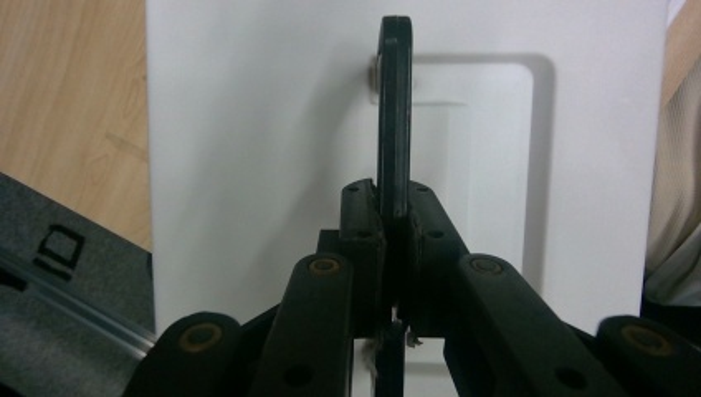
What's the range from the camera to the thin handle bar at pixel (394, 124)?
Around 8.6 centimeters.
Check which of point (58, 103) and point (658, 306) is farther from the camera.
I'd go with point (658, 306).
Work out whether point (675, 316) or point (485, 286) is the more distant one.
Point (675, 316) lies farther out.
Tell me the distance from the camera to point (467, 311).
6.7 centimeters from the camera.
Measure the straight-line distance from point (58, 103) to the thin handle bar at pixel (394, 124).
Approximately 37.3 centimeters.
Estimate the distance from the camera to point (109, 270).
104.8 centimeters, roughly.
